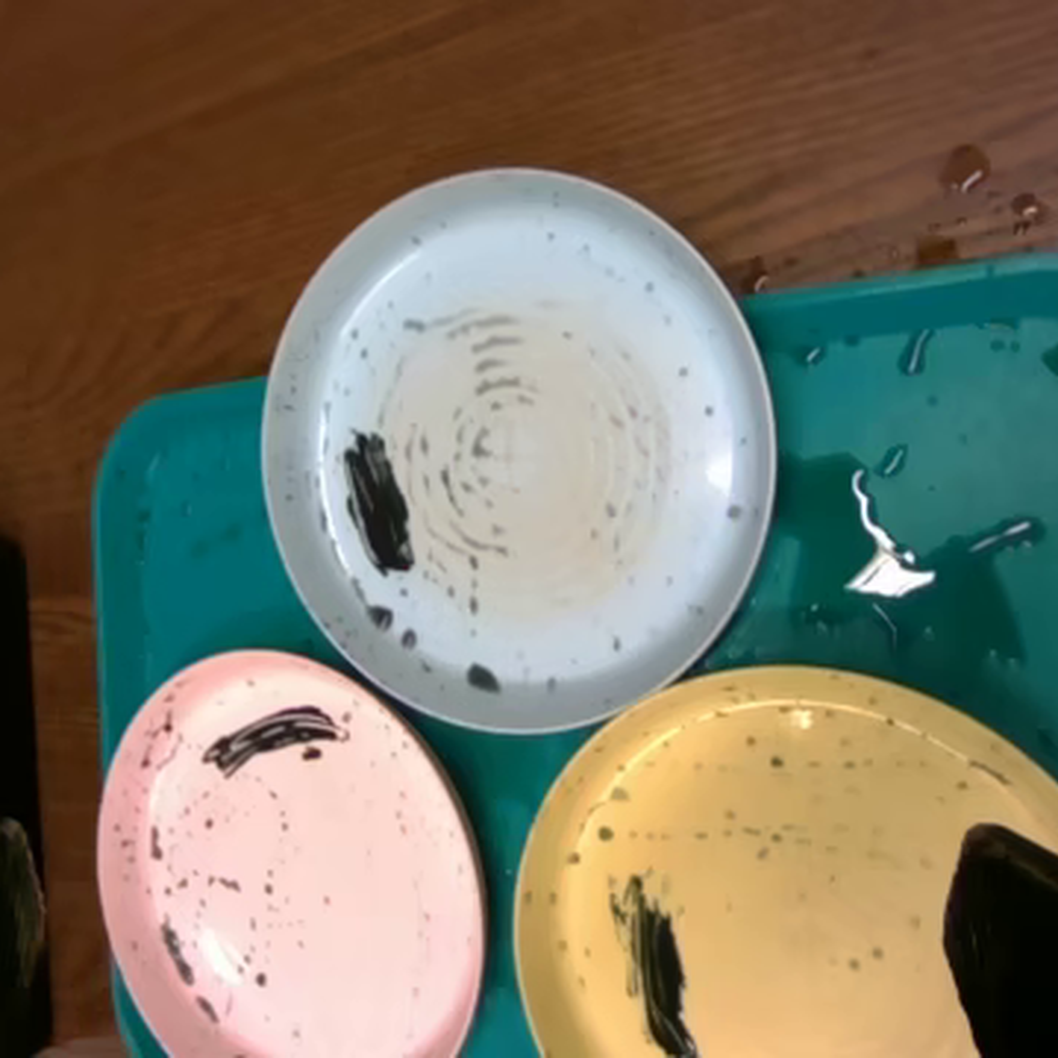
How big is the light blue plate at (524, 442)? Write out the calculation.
True size ≈ 18.7 cm
Edges: (518, 168), (518, 733)
Size in the image = 733 - 168 = 565 px
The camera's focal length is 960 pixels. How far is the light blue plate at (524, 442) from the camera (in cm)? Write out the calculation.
Depth = focal length × true size / size in the image = 960 × 18.7 / 565 = 31.8 cm
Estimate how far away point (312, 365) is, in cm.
35.5
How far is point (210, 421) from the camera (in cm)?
40.5
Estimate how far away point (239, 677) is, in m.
0.39
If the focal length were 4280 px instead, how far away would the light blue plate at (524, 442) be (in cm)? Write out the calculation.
Depth = focal length × true size / size in the image = 4280 × 18.7 / 565 = 141.7 cm
